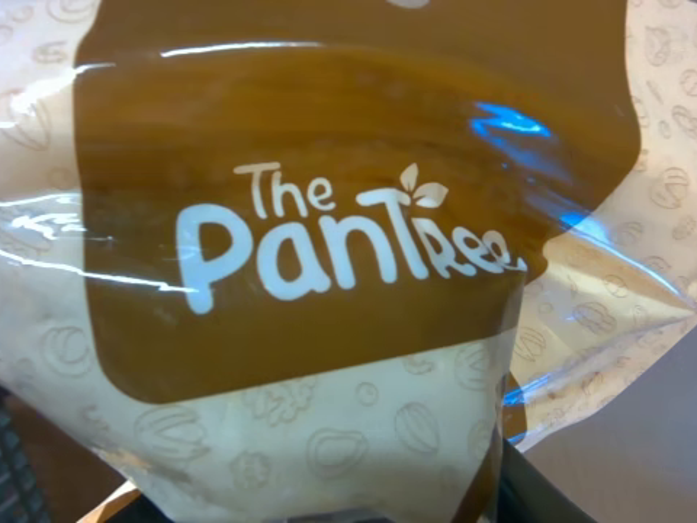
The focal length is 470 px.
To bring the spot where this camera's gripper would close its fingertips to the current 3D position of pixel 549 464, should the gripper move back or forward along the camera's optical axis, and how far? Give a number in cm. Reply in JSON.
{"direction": "forward", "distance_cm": 15.0}

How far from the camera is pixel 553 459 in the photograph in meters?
0.243

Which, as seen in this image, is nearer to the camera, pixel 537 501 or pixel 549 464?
pixel 537 501

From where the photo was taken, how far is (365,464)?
2.51 inches

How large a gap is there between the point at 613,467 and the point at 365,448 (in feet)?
0.682

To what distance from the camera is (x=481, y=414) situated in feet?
0.227

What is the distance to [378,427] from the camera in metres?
0.065

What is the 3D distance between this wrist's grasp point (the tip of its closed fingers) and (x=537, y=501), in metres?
0.042

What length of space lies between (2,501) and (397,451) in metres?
0.535

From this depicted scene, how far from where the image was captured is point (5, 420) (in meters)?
0.454

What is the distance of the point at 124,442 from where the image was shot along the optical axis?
64 millimetres

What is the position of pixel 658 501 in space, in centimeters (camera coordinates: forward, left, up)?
(20.7, -13.9, -10.8)

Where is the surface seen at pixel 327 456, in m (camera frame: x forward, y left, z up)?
(0.063, 0.003, -0.026)

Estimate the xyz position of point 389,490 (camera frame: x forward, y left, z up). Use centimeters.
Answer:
(6.5, -0.6, -3.2)

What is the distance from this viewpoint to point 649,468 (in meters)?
0.205

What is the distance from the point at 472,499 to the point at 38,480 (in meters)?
0.559

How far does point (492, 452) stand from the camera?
70 mm

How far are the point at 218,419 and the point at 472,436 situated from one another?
0.118 feet

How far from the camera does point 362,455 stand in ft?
0.209
